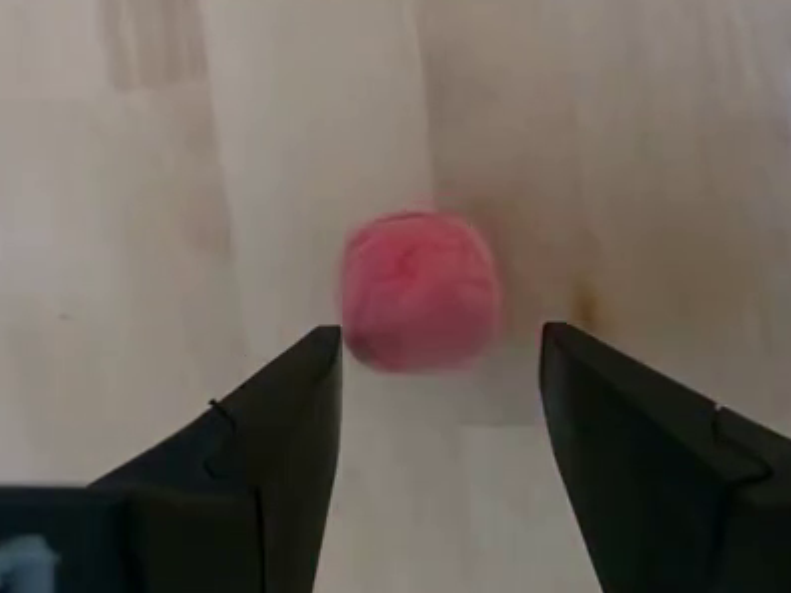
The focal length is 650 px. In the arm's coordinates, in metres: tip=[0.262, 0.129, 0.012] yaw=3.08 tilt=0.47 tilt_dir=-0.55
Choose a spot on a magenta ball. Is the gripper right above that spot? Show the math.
Magenta ball: at (421, 283)
Going straight down, the gripper lands at: (442, 350)
Gap right in the image ≈ -0.003 m
Gap up in the image ≈ 0.012 m
Image right, in the arm's axes = (cos(yaw), sin(yaw)) = (cos(3.08), sin(3.08)) = (-0.998, 0.062)
Image up, in the arm's axes = (-sin(yaw), cos(yaw)) = (-0.062, -0.998)
Move = gap right × image right + gap up × image up = -0.003 × (-0.998, 0.062) + 0.012 × (-0.062, -0.998) = (0.002, -0.012) m
Target = tip + move = (0.262, 0.129) + (0.002, -0.012) = (0.264, 0.117) m
Distance to move = √(0.002² + (-0.012)²) = 0.012 m
Lined up (within 0.02 m)? 0.012 < 0.02, so yes
